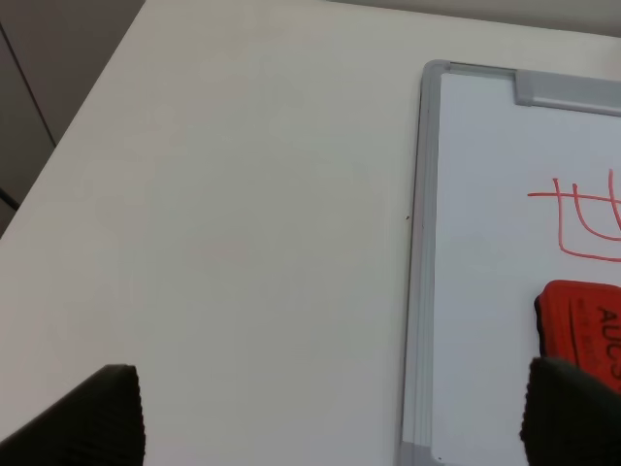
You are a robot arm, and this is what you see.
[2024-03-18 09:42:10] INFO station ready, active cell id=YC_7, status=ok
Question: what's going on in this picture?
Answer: a gripper's two dark fingers are over a pale table, with a grey-framed whiteboard on the right that has red marker lines and a red and black object on it.

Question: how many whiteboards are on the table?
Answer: there's one whiteboard.

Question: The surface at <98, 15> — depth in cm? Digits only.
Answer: 78.4

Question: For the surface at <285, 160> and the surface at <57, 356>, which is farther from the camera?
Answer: surface at <285, 160>

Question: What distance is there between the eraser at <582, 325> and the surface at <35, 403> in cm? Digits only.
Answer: 33.3

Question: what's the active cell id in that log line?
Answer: the active cell id is YC_7.

